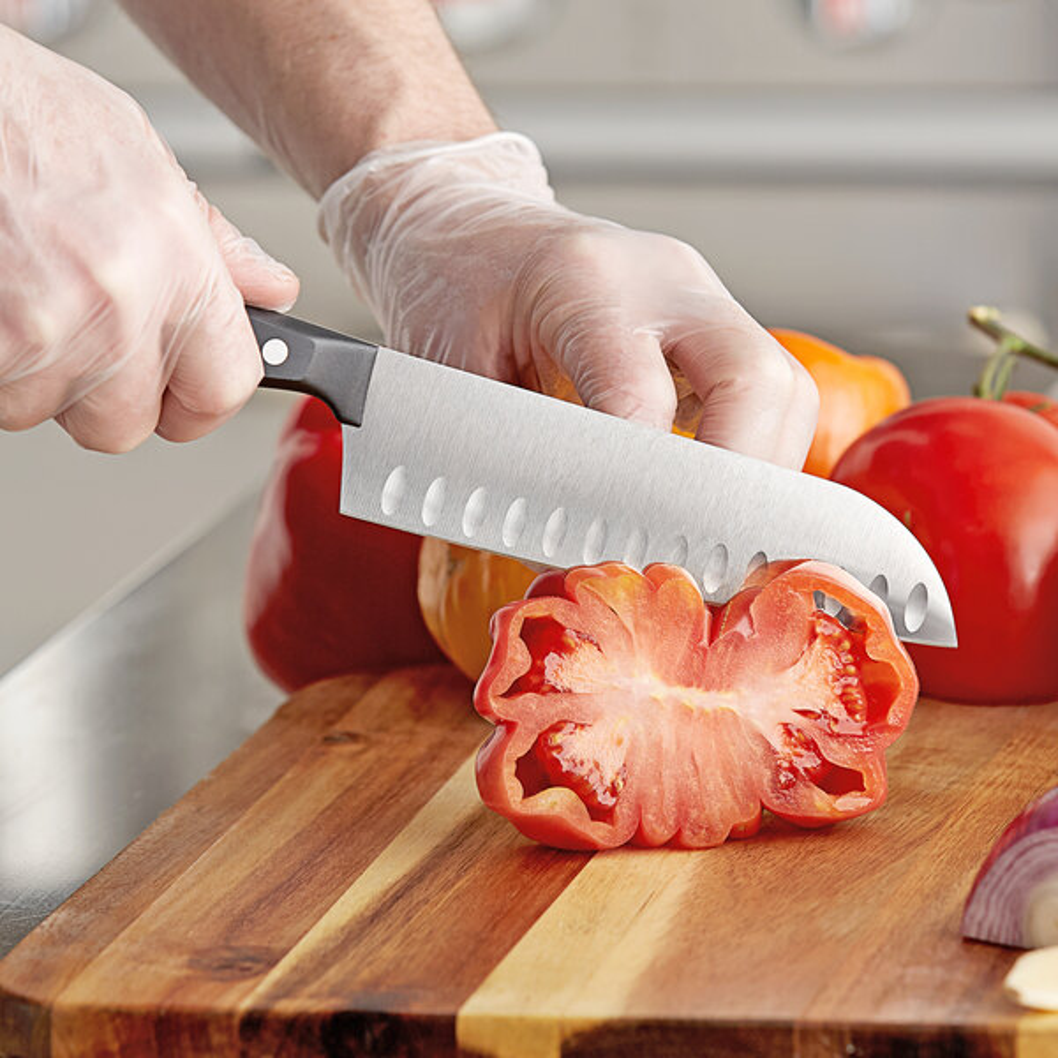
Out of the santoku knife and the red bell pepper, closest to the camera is the santoku knife.
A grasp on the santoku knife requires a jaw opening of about 4.3cm.
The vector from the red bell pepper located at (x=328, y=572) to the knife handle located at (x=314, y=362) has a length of 13.2cm.
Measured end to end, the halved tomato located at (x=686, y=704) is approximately 11.4cm.
